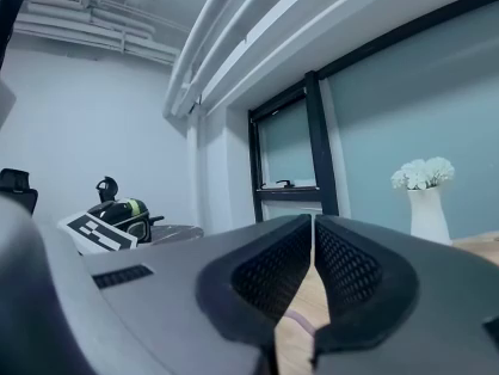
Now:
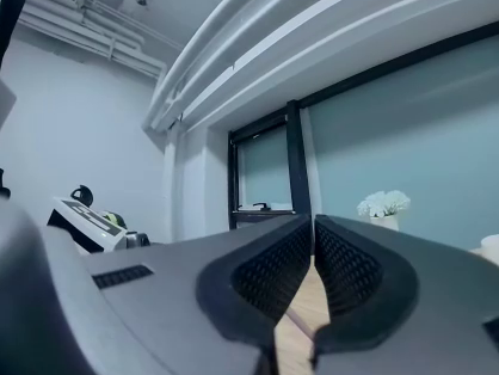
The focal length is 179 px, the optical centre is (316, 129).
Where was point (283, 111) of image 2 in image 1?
[302, 84]
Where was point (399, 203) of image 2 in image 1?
[443, 172]
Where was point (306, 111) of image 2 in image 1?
[325, 82]
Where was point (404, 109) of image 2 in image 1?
[433, 72]
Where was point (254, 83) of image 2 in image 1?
[269, 56]
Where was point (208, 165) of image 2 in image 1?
[229, 146]
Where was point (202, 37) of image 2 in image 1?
[209, 12]
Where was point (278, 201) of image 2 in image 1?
[302, 177]
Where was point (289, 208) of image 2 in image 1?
[313, 184]
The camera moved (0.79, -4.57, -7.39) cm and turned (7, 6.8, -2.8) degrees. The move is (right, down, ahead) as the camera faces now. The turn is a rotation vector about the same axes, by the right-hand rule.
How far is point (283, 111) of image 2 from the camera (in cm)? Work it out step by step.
Match in image 1: (302, 84)
Lens distortion: small
With the camera's turn undone = (302, 84) rotated by (-7, -6.8, 2.8) degrees = (283, 105)
Shift in y = 105 - 111 = -6 px, too small to triangulate
Estimated depth: about 148.3 cm
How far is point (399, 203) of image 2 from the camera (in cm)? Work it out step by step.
Match in image 1: (443, 172)
Lens distortion: too large to triangulate
Estimated depth: about 40.4 cm
